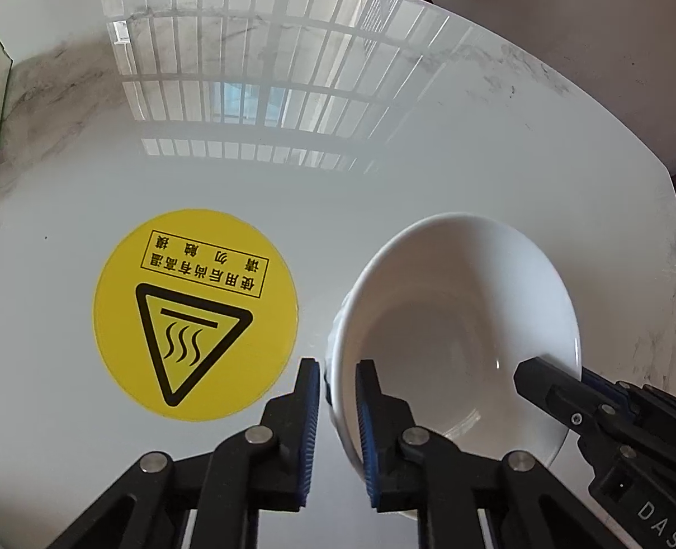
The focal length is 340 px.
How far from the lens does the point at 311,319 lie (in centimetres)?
15.9

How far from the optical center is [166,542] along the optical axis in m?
0.050

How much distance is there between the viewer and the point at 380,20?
23.1 cm

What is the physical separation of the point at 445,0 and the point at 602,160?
748 mm

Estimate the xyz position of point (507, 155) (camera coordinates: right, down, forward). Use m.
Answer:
(0.129, -0.091, 0.228)

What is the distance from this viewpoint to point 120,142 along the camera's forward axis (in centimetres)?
15.1

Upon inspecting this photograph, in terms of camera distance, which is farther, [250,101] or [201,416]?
[250,101]

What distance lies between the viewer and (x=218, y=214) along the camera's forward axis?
158 mm

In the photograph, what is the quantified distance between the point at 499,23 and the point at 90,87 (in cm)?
106.9

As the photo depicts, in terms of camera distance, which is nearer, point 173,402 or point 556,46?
point 173,402

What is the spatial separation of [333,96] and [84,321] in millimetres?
190

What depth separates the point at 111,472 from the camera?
11.4 centimetres

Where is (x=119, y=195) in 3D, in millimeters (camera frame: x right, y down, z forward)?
(-111, -41, 146)

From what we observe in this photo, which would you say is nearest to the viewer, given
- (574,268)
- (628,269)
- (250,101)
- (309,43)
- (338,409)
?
(338,409)

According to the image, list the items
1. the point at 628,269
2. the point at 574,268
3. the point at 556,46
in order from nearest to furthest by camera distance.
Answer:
the point at 574,268 → the point at 628,269 → the point at 556,46

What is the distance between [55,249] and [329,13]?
25.5 cm

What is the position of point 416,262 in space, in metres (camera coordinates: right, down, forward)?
(0.033, -0.005, 0.140)

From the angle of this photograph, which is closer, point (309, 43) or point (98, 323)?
point (98, 323)

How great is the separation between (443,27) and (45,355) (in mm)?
393

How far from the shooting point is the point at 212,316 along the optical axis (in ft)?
0.482

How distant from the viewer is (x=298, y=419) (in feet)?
0.286

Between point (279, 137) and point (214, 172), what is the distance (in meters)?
0.041

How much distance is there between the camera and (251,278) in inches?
6.13
